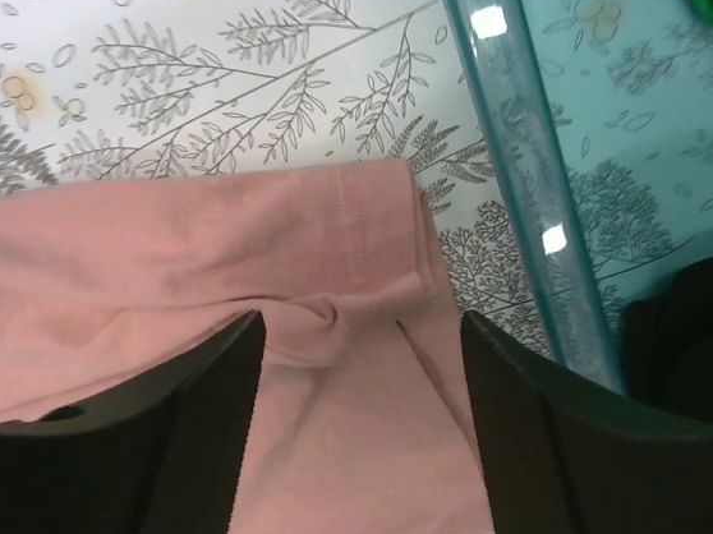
Q: Estimate the camera's range to point (635, 242).
A: 193 mm.
Q: Which sits further from the lens, point (481, 194) or point (249, 317)?
A: Point (481, 194).
Q: Depth estimate for point (303, 90), please.
A: 186 mm.
Q: Please tell me the depth of point (46, 60) as seen from the camera.
A: 189 mm.
Q: What's the distance between point (635, 242) and point (303, 90)?
A: 141 mm.
Q: How far does point (54, 167) lie from the point of view of this shot?
A: 201 mm.
Q: How far is point (442, 304) from where the picture was taken?
A: 207 mm.
